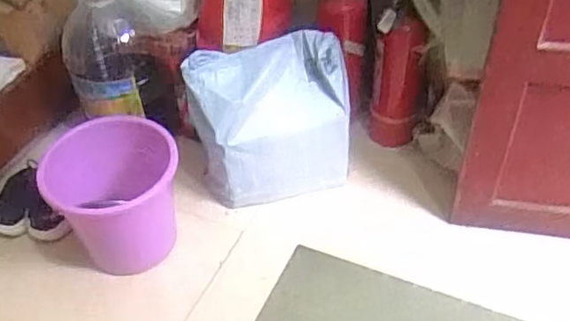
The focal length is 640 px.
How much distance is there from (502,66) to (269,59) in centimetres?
52.8

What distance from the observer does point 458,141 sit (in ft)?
5.190

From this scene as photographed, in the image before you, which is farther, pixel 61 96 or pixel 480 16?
pixel 61 96

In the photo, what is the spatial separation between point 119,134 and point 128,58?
1.154 feet

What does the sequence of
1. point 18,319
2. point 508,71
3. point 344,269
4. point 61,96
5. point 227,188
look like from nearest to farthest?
point 344,269
point 508,71
point 18,319
point 227,188
point 61,96

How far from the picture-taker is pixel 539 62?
4.044ft

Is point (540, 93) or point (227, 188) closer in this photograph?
point (540, 93)

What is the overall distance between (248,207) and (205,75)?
14.96 inches

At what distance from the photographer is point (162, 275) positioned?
1.529 meters

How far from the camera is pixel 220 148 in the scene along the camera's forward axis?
1.551 m

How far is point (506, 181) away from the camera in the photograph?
57.15 inches

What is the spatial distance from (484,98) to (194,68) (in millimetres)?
642

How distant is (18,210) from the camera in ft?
5.293

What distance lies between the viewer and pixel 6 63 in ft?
5.253

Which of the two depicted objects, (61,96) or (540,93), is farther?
(61,96)

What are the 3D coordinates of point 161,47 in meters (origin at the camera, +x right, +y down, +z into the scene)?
(-0.347, -0.313, 1.788)

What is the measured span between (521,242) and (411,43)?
0.565 metres

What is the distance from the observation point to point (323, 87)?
154.3 centimetres

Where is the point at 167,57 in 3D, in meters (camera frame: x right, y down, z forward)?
(-0.330, -0.287, 1.791)

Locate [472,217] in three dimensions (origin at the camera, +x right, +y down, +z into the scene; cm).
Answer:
(45.6, 14.0, 158.7)

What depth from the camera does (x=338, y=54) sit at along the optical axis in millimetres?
1517

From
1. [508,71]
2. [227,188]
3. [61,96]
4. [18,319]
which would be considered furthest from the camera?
[61,96]

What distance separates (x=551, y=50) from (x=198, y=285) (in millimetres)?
910
